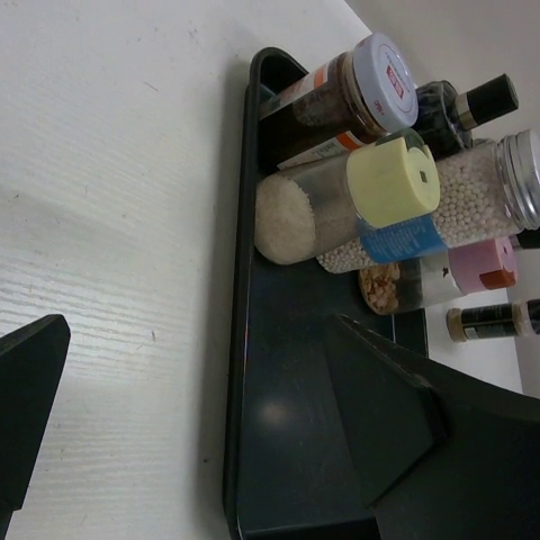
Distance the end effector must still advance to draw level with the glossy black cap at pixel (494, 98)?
Approx. 183 millimetres.
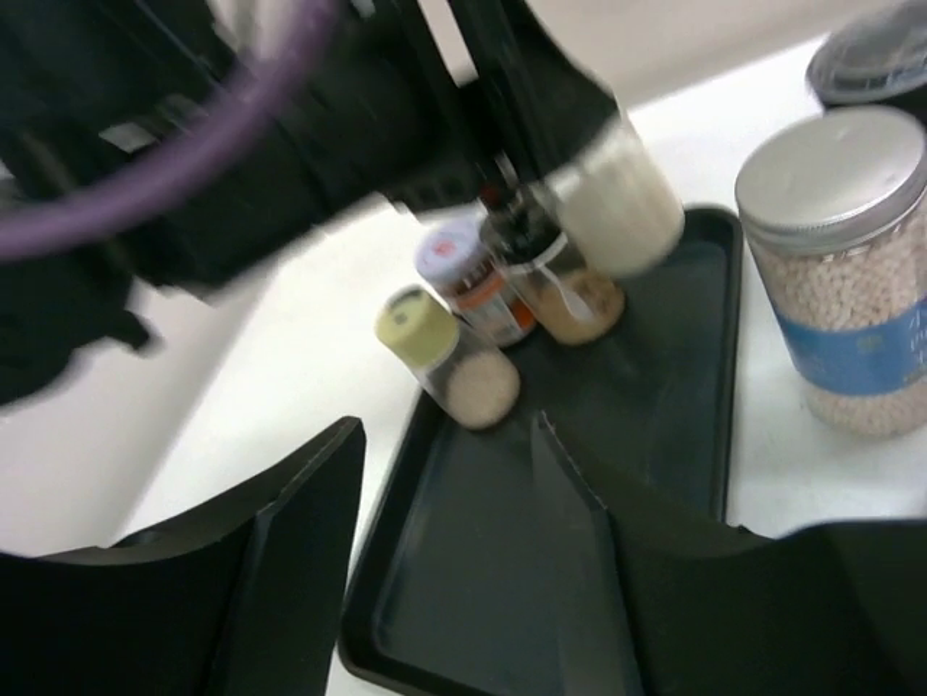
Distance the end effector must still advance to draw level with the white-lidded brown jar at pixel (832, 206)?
Approx. 74 millimetres.
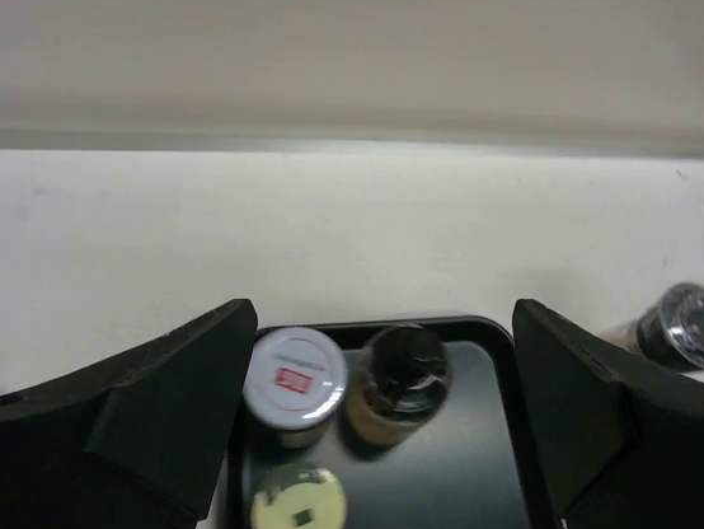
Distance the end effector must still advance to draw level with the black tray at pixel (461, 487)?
Approx. 22 millimetres.
